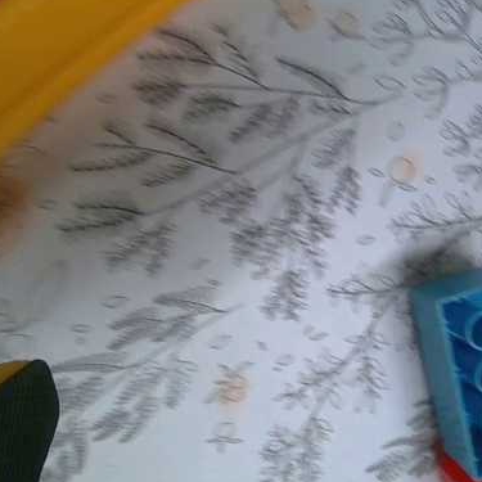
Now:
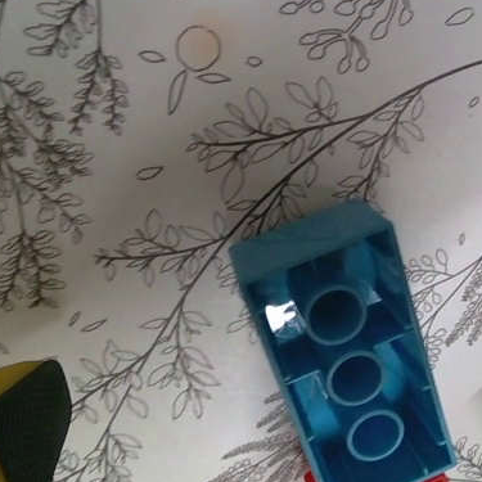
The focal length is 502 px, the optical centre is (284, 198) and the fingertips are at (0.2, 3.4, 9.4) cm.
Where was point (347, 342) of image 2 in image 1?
out of view
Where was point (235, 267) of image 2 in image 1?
[411, 303]
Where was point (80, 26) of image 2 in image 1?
[343, 153]
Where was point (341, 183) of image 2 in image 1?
[472, 257]
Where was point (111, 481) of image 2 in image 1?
[308, 456]
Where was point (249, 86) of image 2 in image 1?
[426, 194]
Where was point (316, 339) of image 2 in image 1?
[473, 346]
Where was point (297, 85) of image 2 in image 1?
[451, 195]
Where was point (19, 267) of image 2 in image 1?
[283, 292]
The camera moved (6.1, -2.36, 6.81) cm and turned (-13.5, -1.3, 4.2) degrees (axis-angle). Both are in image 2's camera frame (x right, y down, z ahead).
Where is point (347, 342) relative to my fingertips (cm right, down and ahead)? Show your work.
Same point in image 1: out of view, so can't triangulate
Depth ~ 10.5 cm
Right of the camera = (x - centre x) * depth / focal length = (347 - 284) * 10.5 / 502 = 1.3 cm
Down from the camera = (y - centre y) * depth / focal length = (342 - 198) * 10.5 / 502 = 3.0 cm
Offset = (right, down, depth) - fingertips = (1.3, 3.0, 10.5) - (0.2, 3.4, 9.4) = (1.1, -0.4, 1.1) cm
Between the fingers? maybe
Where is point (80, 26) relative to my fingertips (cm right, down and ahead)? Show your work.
Same point in image 1: (343, 153)
Lens distortion: small
Corrected for the turn = (343, 153) rotated by (13.5, 1.3, -4.2) degrees = (350, 24)
Shift in x = 350 - 80 = 270 px
Pixels from centre = 350 - 284 = 66 px
Depth = (focal length * move right - pixels from centre * move ahead) / shift = (502 * 6.1 - 66 * 6.81) / 270 = (3062.2 - 449.46) / 270 = 2612.74 / 270 = 9.7 cm
Right of the camera = (x - centre x) * depth / focal length = (80 - 284) * 9.7 / 502 = -3.9 cm
Down from the camera = (y - centre y) * depth / focal length = (26 - 198) * 9.7 / 502 = -3.3 cm
Offset = (right, down, depth) - fingertips = (-3.9, -3.3, 9.7) - (0.2, 3.4, 9.4) = (-4.1, -6.7, 0.3) cm
Between the fingers? no
